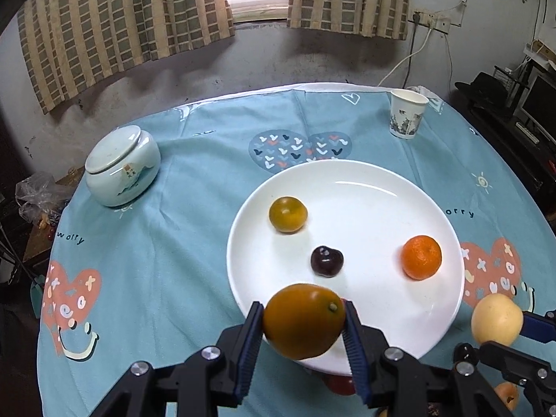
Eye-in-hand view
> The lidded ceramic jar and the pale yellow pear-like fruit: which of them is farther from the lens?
The lidded ceramic jar.
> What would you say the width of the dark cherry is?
1.3 inches.
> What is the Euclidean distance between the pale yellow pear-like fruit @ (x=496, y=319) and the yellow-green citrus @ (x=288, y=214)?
8.2 inches.
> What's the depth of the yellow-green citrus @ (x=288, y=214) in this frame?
9.9 inches.
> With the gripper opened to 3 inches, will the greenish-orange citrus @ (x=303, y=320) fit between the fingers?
Yes.
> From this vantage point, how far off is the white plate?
11.9 inches.
